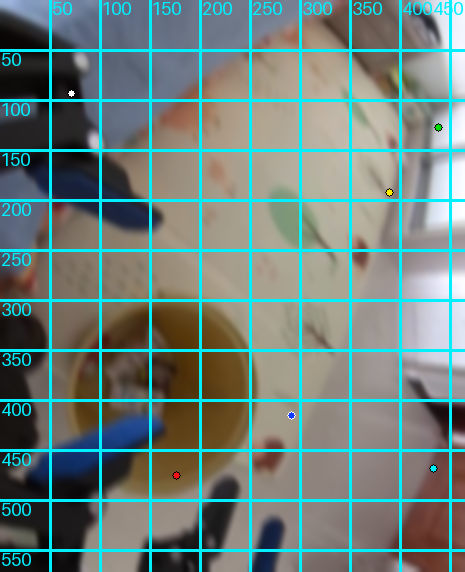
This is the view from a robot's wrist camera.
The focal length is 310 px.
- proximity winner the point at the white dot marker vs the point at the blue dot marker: point at the white dot marker
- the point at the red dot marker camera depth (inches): 15.9
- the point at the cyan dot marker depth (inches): 62.1
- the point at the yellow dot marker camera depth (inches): 49.7
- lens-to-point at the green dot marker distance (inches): 52.8
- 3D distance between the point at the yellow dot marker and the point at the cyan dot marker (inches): 72.2
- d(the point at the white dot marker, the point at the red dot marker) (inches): 18.8
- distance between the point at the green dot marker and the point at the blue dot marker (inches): 67.5
